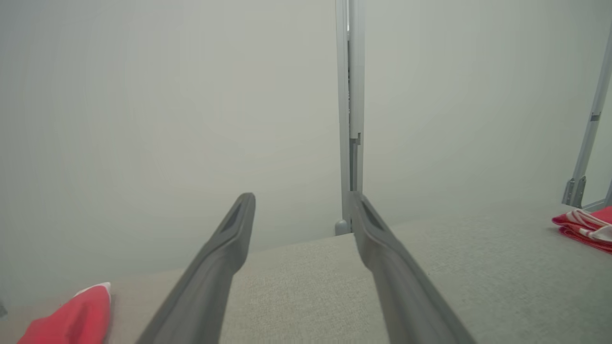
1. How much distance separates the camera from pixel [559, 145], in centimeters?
Depth: 85.3cm.
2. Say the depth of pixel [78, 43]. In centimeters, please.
44.7cm or so.
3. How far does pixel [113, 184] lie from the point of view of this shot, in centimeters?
That's 54.1cm.
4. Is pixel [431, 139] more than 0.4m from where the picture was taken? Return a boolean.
true
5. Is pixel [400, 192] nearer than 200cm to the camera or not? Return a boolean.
true
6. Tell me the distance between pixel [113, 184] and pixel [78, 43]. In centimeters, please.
Roughly 30.0cm.
